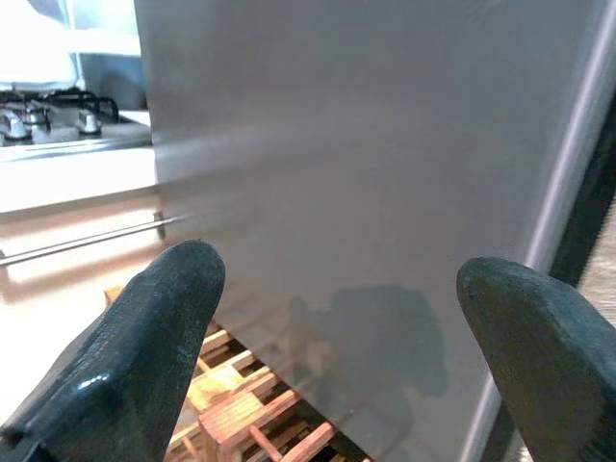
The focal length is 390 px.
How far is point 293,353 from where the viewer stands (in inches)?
14.31

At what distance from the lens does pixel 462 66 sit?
6.93 inches

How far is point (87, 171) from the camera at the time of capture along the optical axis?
447 millimetres

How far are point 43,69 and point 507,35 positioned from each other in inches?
29.73

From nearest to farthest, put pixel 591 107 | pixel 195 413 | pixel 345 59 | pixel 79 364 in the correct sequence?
pixel 79 364 < pixel 591 107 < pixel 345 59 < pixel 195 413

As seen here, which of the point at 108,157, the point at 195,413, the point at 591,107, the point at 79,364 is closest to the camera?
the point at 79,364

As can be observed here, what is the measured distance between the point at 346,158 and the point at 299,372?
0.705ft

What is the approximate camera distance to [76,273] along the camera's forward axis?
0.484 meters

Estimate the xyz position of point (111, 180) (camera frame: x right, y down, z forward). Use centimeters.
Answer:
(-23.9, -6.3, 46.8)

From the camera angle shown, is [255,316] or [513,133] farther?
[255,316]

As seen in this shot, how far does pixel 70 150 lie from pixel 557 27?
0.505 meters

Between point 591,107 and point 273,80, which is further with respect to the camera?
point 273,80

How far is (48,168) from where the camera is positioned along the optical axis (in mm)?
434

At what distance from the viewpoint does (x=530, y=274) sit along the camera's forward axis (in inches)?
3.19

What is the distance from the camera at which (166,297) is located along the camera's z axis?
0.232 feet

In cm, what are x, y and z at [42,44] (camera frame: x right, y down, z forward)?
(-44.5, -31.4, 64.7)

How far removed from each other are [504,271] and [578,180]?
10.3cm

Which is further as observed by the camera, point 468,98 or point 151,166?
point 151,166

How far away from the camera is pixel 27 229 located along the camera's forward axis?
1.426 feet

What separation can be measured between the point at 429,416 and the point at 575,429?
213mm

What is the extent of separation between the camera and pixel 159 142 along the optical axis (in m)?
0.448

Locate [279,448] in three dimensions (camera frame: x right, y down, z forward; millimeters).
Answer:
(-28, 192, 350)

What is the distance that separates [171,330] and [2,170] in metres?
0.467
